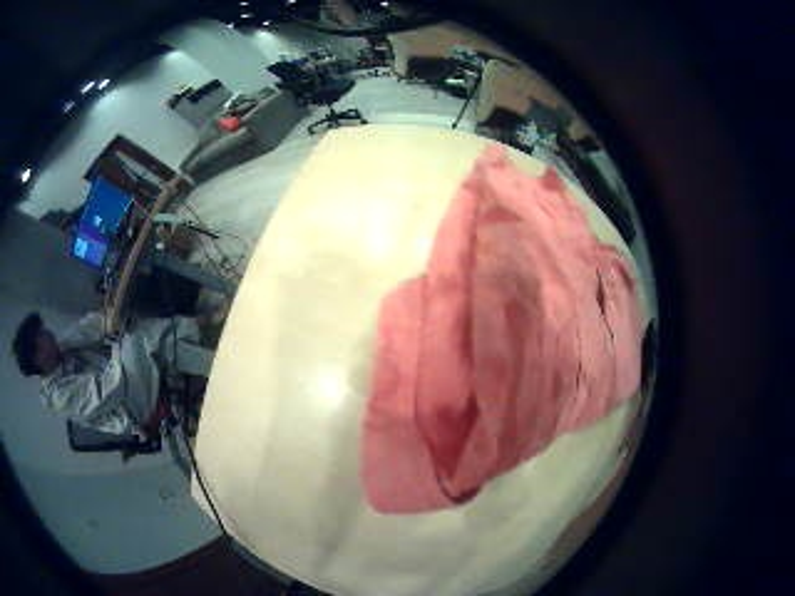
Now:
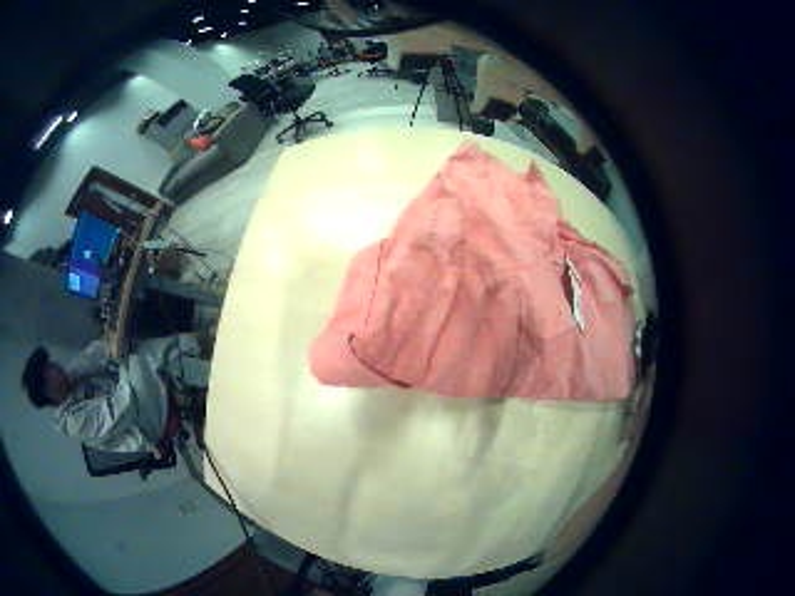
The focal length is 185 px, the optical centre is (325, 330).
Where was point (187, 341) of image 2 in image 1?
[187, 325]
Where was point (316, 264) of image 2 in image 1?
[365, 271]
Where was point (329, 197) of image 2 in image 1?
[385, 189]
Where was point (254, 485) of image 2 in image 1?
[248, 515]
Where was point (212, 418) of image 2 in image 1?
[206, 434]
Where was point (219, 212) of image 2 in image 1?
[239, 195]
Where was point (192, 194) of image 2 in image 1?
[214, 174]
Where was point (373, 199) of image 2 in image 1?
[443, 204]
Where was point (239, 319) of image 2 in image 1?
[251, 323]
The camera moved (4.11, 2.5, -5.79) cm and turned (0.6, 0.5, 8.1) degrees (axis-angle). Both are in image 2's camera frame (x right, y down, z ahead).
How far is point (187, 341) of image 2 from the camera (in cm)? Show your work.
Same point in image 1: (187, 325)
Lens distortion: too large to triangulate
Depth ≈ 90.1 cm
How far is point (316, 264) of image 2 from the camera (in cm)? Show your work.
Same point in image 1: (365, 271)
Lens distortion: small
Corrected for the turn = (365, 271) rotated by (-0.6, -0.5, -8.1) degrees = (355, 268)
Shift in x = 355 - 316 = 39 px
Pixels from centre = 355 - 325 = 30 px
Depth = (focal length × move right - pixels from centre × move ahead) / shift = (185 × 4.11 - 30 × (-5.79)) / 39 = (760.35 - (-173.7)) / 39 = 934.05 / 39 = 23.9 cm
